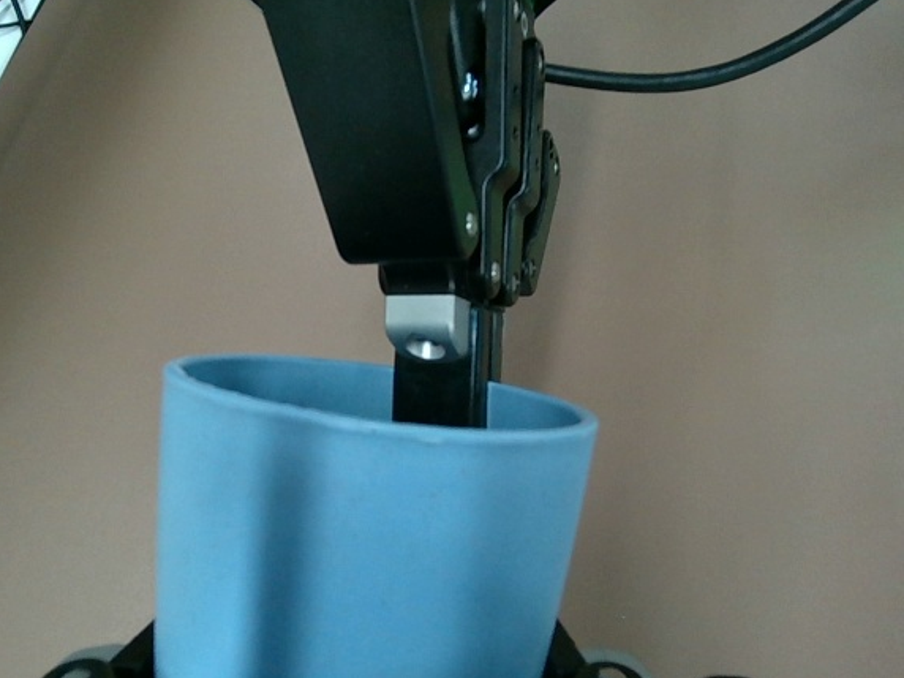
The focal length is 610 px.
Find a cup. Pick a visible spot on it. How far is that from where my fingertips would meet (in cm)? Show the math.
Where the fingertips would meet: pixel (364, 597), depth ≈ 16.4 cm
Cup: pixel (361, 568), depth ≈ 9.1 cm
Ahead = object depth - fingertip depth = 9.1 - 16.4 = -7.3 cm
Right of the fingertips ≈ 0.4 cm
Down from the fingertips ≈ -3.2 cm
Distance = √(ahead² + right² + down²) = √((-7.3)² + 0.4² + (-3.2)²) = 8.0 cm
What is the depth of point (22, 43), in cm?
57.2
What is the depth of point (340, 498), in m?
0.090
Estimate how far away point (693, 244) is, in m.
0.558
